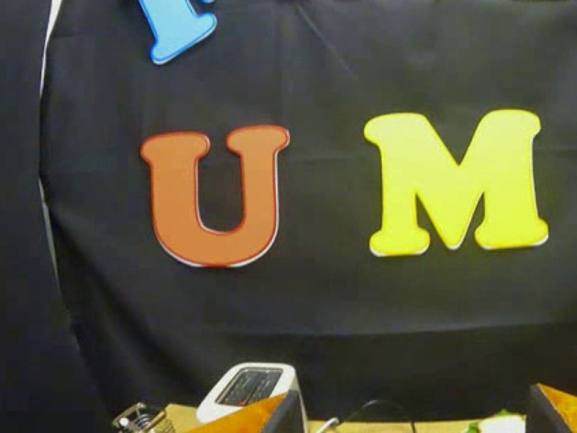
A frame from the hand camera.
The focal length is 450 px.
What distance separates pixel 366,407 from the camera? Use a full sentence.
Looking through the camera, pixel 366,407 is about 77.3 cm away.
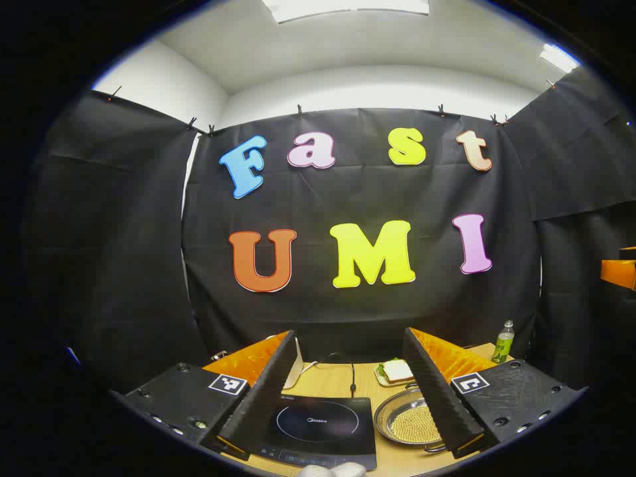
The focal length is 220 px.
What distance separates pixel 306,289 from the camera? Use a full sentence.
Looking through the camera, pixel 306,289 is about 79.2 cm away.
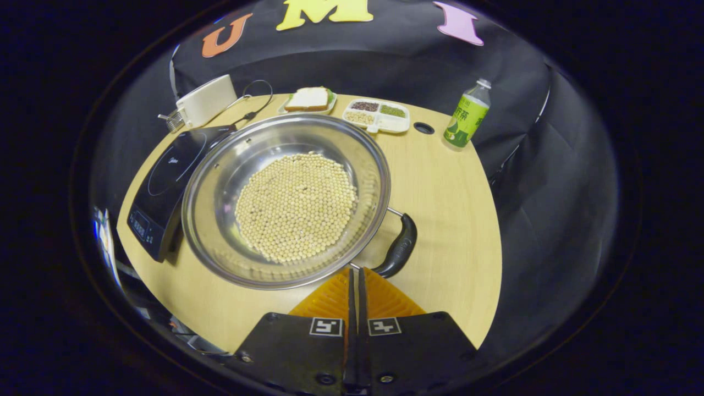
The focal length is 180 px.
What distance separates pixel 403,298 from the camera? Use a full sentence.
Looking through the camera, pixel 403,298 is about 9.4 cm away.
